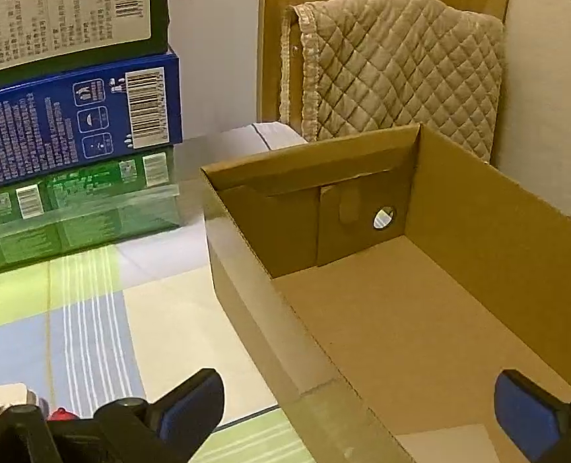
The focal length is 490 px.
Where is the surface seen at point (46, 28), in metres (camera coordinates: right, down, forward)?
(-0.209, -0.172, 0.360)

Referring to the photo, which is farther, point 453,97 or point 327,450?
point 453,97

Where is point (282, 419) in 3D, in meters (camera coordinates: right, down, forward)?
(-0.005, 0.134, 0.337)

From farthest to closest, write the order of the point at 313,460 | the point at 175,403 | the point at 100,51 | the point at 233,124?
the point at 233,124 > the point at 100,51 > the point at 313,460 > the point at 175,403

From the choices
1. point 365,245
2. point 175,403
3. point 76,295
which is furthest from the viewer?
point 365,245

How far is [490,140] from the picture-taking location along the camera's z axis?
2.809 ft

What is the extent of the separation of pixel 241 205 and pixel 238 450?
18.8 cm

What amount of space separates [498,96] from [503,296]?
0.561 meters

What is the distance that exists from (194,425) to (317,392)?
5.34 inches

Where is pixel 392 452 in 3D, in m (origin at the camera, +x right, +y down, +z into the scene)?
(0.041, 0.090, 0.183)

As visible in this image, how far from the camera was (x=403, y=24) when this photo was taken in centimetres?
69.2

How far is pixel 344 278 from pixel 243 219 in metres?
0.116

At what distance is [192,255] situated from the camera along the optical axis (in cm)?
48.7

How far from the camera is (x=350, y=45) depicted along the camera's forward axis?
672 millimetres

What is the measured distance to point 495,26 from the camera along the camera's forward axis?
0.759 meters

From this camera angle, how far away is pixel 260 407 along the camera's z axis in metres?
0.344

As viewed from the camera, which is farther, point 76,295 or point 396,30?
point 396,30

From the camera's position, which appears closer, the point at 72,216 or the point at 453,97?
the point at 72,216

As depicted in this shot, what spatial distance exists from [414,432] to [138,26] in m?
0.397

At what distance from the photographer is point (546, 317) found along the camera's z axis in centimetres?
35.1

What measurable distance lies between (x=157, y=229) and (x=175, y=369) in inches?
7.21

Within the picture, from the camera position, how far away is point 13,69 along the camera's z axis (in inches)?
14.43

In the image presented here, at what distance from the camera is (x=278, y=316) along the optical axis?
26.6 centimetres
